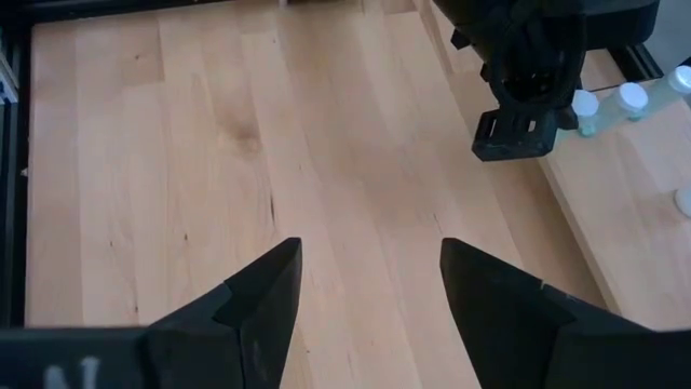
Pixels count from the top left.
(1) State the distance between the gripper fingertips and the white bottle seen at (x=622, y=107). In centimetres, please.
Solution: 33.4 cm
